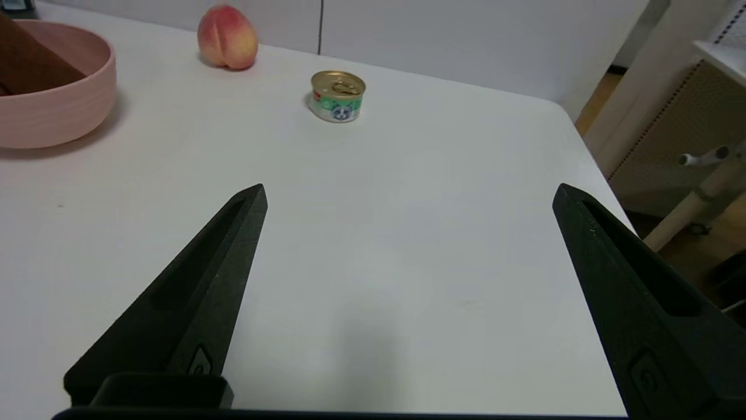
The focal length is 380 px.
<question>Rotate the picture 90 degrees anticlockwise: which edge, top or bottom, is the bowl @ <48, 117> now closer to?</question>
<answer>bottom</answer>
<question>Suppose the picture is shown in a mirror. Does the bowl @ <48, 117> then appear on the left?</question>
<answer>no</answer>
